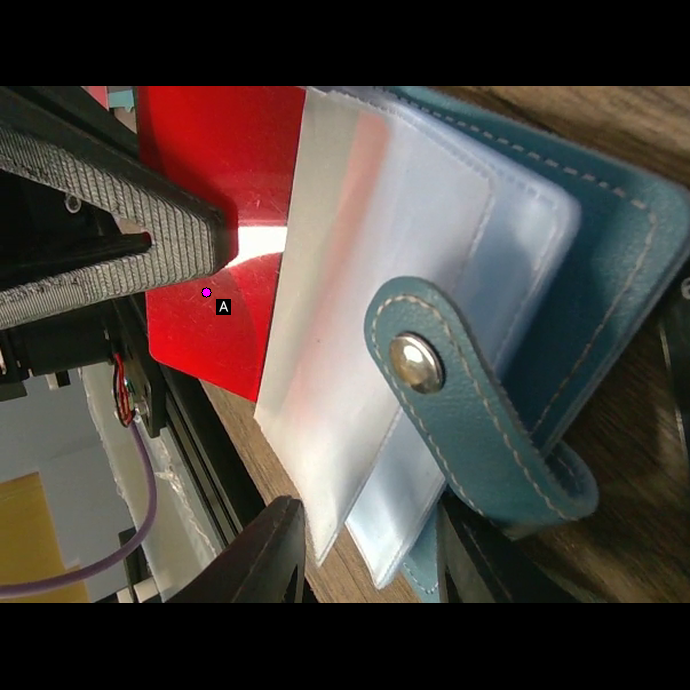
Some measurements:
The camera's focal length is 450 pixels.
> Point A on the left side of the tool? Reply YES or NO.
YES
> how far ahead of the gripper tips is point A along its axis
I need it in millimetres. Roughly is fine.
38 mm
